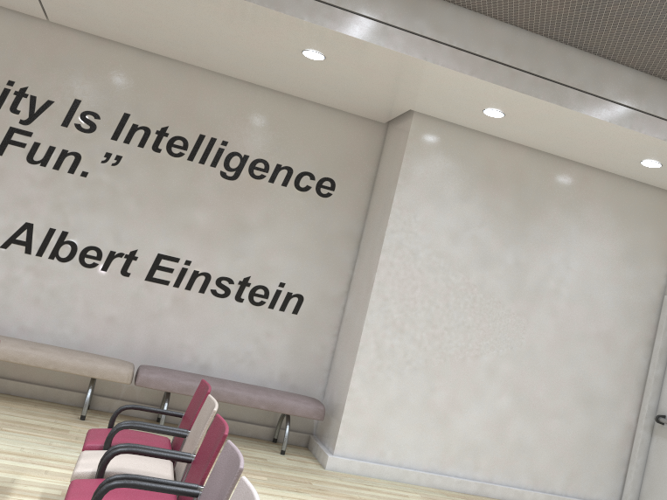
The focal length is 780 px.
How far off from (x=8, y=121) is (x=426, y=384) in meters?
4.70

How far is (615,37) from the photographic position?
5.80 metres

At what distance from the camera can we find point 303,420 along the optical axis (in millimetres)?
8115

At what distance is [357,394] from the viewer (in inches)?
290

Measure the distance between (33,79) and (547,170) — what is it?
16.7ft

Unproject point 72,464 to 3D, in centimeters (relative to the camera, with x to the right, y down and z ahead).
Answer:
(-186, 153, 563)

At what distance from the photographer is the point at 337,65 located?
21.6 ft

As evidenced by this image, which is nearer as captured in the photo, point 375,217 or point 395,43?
point 395,43

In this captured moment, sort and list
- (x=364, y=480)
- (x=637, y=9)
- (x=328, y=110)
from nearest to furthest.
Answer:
1. (x=637, y=9)
2. (x=364, y=480)
3. (x=328, y=110)

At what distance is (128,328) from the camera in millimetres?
7714

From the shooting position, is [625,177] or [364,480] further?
[625,177]

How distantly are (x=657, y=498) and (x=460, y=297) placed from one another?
2827 mm

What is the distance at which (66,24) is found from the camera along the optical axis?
748 cm

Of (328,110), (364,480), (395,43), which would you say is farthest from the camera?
(328,110)

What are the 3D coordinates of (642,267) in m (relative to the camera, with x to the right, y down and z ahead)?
(3.29, 0.19, 8.09)

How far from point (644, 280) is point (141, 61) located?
18.5 feet

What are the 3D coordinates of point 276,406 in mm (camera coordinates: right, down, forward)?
(-541, 1503, 7464)

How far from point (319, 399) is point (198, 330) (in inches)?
57.3

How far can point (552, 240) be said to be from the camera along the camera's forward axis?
7842 millimetres

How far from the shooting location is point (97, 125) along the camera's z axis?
7654 millimetres

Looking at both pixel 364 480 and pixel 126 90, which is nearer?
pixel 364 480

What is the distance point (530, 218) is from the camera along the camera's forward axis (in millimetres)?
7780

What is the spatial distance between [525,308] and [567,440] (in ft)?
4.80
